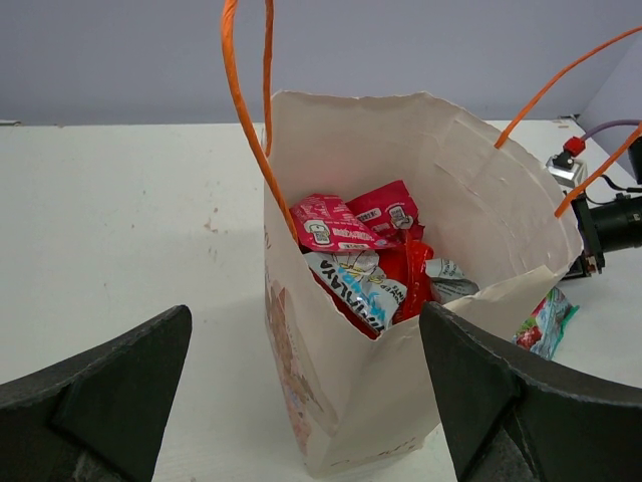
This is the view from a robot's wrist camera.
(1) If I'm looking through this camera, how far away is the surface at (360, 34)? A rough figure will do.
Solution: 64 cm
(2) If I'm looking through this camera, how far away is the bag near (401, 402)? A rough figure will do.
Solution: 24 cm
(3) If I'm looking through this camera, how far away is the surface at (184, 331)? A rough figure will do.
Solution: 14 cm
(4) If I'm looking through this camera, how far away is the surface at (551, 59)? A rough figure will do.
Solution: 77 cm
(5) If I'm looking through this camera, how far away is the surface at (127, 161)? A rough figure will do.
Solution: 58 cm
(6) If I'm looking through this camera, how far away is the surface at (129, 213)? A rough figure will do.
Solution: 51 cm
